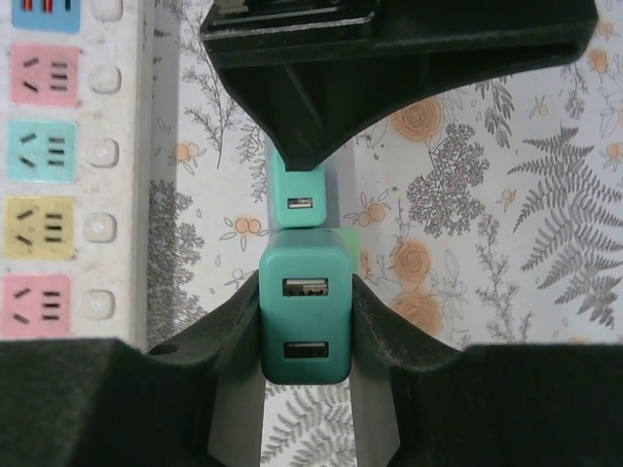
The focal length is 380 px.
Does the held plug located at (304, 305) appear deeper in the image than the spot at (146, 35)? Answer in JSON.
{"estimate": false}
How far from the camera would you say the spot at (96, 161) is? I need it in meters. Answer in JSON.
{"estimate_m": 0.209}
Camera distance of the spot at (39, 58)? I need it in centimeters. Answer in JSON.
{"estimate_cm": 20.8}
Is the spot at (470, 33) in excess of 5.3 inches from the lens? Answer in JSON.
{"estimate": false}
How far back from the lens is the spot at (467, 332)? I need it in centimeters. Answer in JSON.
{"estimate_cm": 27.4}
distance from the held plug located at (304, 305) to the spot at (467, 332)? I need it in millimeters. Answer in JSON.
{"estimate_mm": 205}
